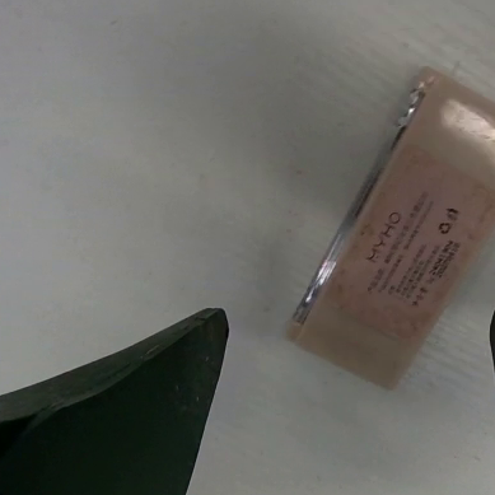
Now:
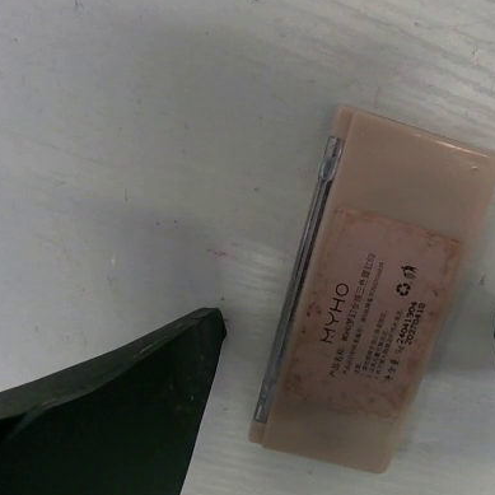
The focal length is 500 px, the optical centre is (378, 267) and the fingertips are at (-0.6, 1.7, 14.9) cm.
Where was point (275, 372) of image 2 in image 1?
[321, 280]
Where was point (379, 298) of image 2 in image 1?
[423, 231]
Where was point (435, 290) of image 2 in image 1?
[470, 234]
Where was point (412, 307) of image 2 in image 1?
[449, 245]
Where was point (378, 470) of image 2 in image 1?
[388, 386]
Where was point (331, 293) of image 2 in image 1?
[385, 219]
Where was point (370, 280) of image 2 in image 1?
[420, 215]
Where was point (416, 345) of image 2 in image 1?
[445, 279]
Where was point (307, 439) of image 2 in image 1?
[335, 345]
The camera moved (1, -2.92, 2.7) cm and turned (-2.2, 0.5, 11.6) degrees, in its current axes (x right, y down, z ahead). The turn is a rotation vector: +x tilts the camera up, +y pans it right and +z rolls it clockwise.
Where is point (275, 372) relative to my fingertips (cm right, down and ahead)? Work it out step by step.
Match in image 1: (321, 280)
Lens distortion: small
With the camera's turn undone = (321, 280) rotated by (2.2, -0.5, -11.6) degrees = (318, 273)
Parallax in y = 273 − 372 = -99 px
Pixels from centre = 273 − 267 = 6 px
Depth = (focal length × move down − pixels from centre × move ahead) ÷ parallax = (500 × (-2.92) − 6 × 2.7) ÷ (-99) = (-1460 − 16.2) ÷ (-99) = -1476.2 ÷ (-99) = 14.9 cm
Right of the camera = (x − centre x) × depth ÷ focal length = (275 − 378) × 14.9 ÷ 500 = -3.1 cm
Down from the camera = (y − centre y) × depth ÷ focal length = (372 − 267) × 14.9 ÷ 500 = 3.1 cm
From the fingertips = (right, down, depth) − fingertips = (-3.1, 3.1, 14.9) − (-0.6, 1.7, 14.9) = (-2.5, 1.4, 0.0) cm
Is that point where the fingertips would close? maybe
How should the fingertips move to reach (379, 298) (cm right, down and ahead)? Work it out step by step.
Match in image 1: (423, 231)
Lens distortion: small
With the camera's turn undone = (423, 231) rotated by (2.2, -0.5, -11.6) degrees = (409, 204)
Parallax in y = 204 − 298 = -94 px
Pixels from centre = 204 − 267 = -63 px
Depth = (focal length × move down − pixels from centre × move ahead) ÷ parallax = (500 × (-2.92) − (-63) × 2.7) ÷ (-94) = (-1460 − (-170.1)) ÷ (-94) = -1289.9 ÷ (-94) = 13.7 cm
Right of the camera = (x − centre x) × depth ÷ focal length = (379 − 378) × 13.7 ÷ 500 = 0.0 cm
Down from the camera = (y − centre y) × depth ÷ focal length = (298 − 267) × 13.7 ÷ 500 = 0.8 cm
From the fingertips = (right, down, depth) − fingertips = (0.0, 0.8, 13.7) − (-0.6, 1.7, 14.9) = (0.6, -0.9, -1.2) cm
Is that point where the fingertips would close? maybe
